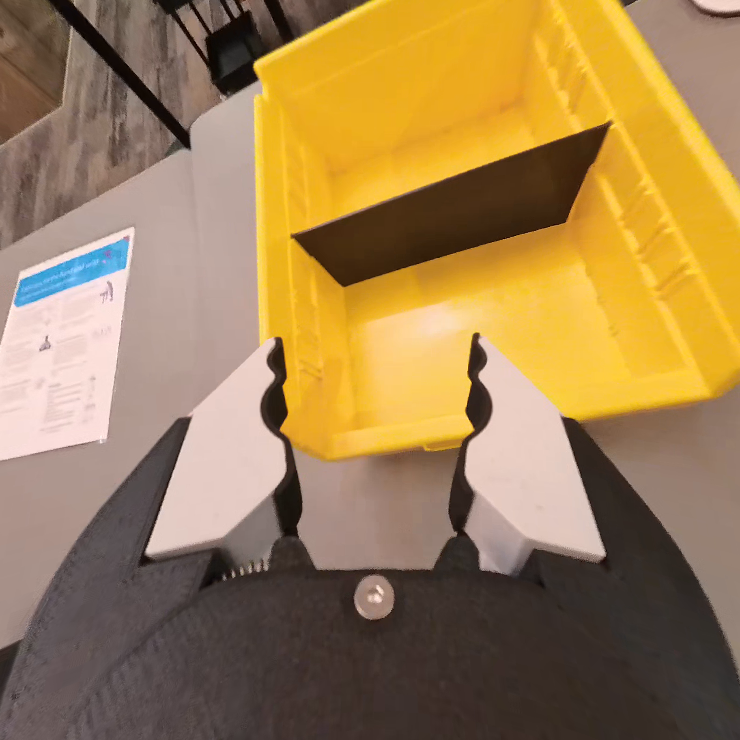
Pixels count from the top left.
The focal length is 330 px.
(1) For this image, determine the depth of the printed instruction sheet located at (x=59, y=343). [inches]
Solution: 16.8 inches
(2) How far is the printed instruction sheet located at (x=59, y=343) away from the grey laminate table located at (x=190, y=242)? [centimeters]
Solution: 21.7 centimeters
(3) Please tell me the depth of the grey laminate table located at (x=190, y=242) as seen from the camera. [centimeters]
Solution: 39.8 centimeters
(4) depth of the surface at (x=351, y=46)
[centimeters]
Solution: 24.0 centimeters
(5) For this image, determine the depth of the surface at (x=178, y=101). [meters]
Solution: 1.778 meters
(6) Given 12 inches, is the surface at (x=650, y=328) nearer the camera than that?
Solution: yes
